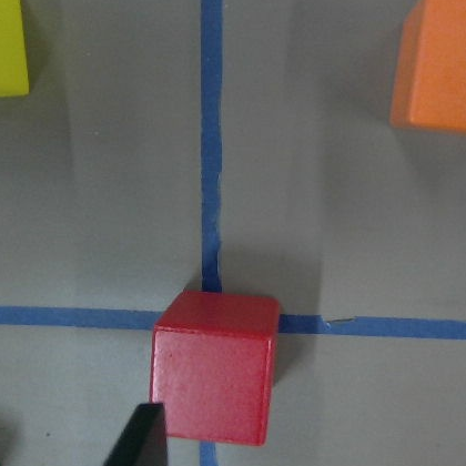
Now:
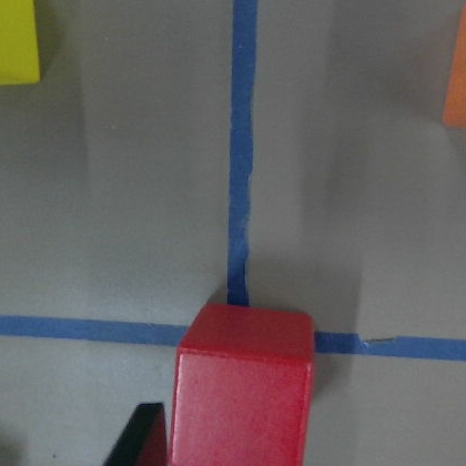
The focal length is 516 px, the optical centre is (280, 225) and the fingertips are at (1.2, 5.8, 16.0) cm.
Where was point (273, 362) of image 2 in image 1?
[239, 337]
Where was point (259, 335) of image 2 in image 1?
[228, 315]
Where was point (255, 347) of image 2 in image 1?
[224, 325]
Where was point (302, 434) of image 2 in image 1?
[265, 400]
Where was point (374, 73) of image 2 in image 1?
[328, 81]
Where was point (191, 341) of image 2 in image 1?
[166, 320]
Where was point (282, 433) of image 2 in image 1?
[247, 400]
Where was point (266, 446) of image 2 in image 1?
[234, 412]
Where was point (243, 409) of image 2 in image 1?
[213, 379]
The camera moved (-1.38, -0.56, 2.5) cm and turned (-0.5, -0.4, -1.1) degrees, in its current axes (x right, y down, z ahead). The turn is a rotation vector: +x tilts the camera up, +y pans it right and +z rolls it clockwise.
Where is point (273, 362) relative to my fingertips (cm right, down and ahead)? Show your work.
Same point in image 1: (239, 337)
Lens distortion: small
Corrected for the turn = (239, 337) rotated by (0.5, 0.4, 1.1) degrees = (241, 331)
Shift in x = 241 - 273 = -32 px
Pixels from centre = 241 - 280 = -39 px
Depth = (focal length * move right - pixels from centre * move ahead) / shift = (516 * (-1.38) - (-39) * 2.5) / (-32) = (-712.08 - (-97.5)) / (-32) = -614.58 / (-32) = 19.2 cm
Right of the camera = (x - centre x) * depth / focal length = (273 - 280) * 19.2 / 516 = -0.3 cm
Down from the camera = (y - centre y) * depth / focal length = (362 - 225) * 19.2 / 516 = 5.1 cm
Offset = (right, down, depth) - fingertips = (-0.3, 5.1, 19.2) - (1.2, 5.8, 16.0) = (-1.5, -0.7, 3.2) cm
If I closed now, would that point be between the fingertips? no
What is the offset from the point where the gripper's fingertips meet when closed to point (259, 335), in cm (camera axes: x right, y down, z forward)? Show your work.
Same point in image 1: (228, 315)
Lens distortion: small
Corrected for the turn = (228, 315) rotated by (0.5, 0.4, 1.1) degrees = (230, 309)
Shift in x = 230 - 259 = -29 px
Pixels from centre = 230 - 280 = -50 px
Depth = (focal length * move right - pixels from centre * move ahead) / shift = (516 * (-1.38) - (-50) * 2.5) / (-29) = (-712.08 - (-125)) / (-29) = -587.08 / (-29) = 20.2 cm
Right of the camera = (x - centre x) * depth / focal length = (259 - 280) * 20.2 / 516 = -0.8 cm
Down from the camera = (y - centre y) * depth / focal length = (335 - 225) * 20.2 / 516 = 4.3 cm
Offset = (right, down, depth) - fingertips = (-0.8, 4.3, 20.2) - (1.2, 5.8, 16.0) = (-2.0, -1.5, 4.2) cm
If I closed now, would that point be between the fingertips? no
